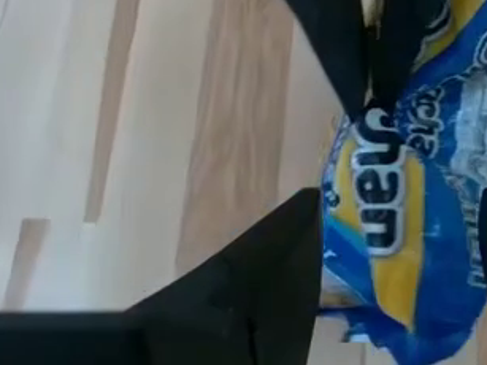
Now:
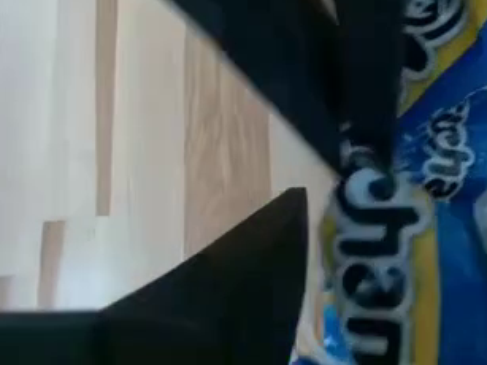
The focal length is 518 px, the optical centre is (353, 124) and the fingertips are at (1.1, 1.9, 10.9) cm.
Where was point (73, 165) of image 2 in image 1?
[66, 164]
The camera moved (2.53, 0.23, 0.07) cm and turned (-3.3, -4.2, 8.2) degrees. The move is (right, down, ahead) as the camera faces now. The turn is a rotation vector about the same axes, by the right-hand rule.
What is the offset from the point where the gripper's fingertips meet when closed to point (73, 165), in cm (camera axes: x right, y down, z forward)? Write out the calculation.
In image 1: (66, 164)
Lens distortion: small
With the camera's turn undone = (66, 164) rotated by (3.3, 4.2, -8.2) degrees = (121, 169)
Parallax in x = 121 − 73 = 48 px
Pixels from centre = 121 − 353 = -232 px
Depth = (focal length × move right − pixels from centre × move ahead) / parallax = (518 × 2.53 − (-232) × 0.07) / 48 = (1310.54 − (-16.24)) / 48 = 1326.78 / 48 = 27.6 cm
Right of the camera = (x − centre x) × depth / focal length = (73 − 353) × 27.6 / 518 = -14.9 cm
Down from the camera = (y − centre y) × depth / focal length = (165 − 124) × 27.6 / 518 = 2.2 cm
Offset = (right, down, depth) − fingertips = (-14.9, 2.2, 27.6) − (1.1, 1.9, 10.9) = (-16.0, 0.3, 16.7) cm
Would the fingertips close on that exact spot? no
